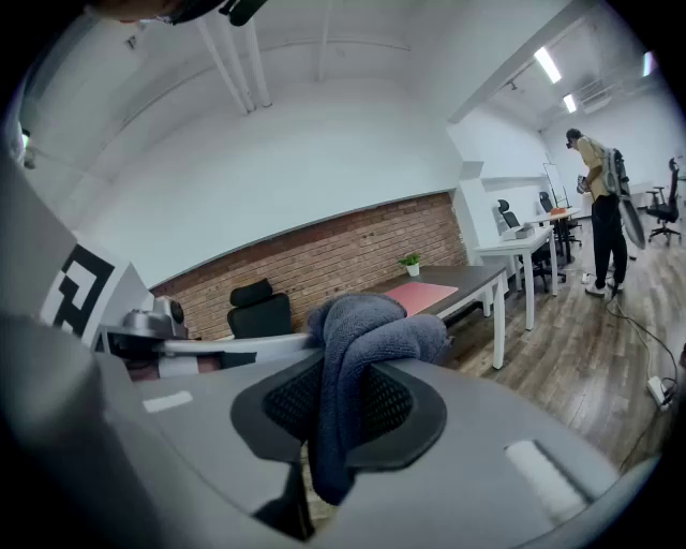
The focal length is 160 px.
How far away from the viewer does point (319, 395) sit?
9.1 cm
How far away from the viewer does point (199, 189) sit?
101.6 cm
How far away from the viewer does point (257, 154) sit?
109.0 cm
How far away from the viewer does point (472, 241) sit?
145.6 cm
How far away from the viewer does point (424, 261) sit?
148.7 cm
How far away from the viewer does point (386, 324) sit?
9.7 cm
